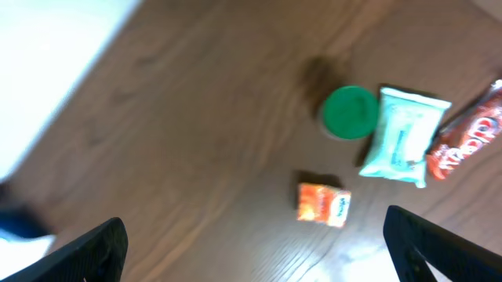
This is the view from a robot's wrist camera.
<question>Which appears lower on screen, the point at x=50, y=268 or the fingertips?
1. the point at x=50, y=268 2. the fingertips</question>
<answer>1</answer>
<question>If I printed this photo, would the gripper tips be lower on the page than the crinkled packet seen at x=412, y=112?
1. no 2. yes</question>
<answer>2</answer>
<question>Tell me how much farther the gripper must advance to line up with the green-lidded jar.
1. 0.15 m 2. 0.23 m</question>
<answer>2</answer>
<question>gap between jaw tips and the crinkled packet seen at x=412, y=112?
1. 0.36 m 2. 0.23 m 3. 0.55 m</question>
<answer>1</answer>
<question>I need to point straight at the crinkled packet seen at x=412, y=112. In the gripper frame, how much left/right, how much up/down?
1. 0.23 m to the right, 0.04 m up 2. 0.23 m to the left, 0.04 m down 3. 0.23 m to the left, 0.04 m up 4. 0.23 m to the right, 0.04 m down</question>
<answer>4</answer>
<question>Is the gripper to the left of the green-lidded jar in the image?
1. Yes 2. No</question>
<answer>1</answer>
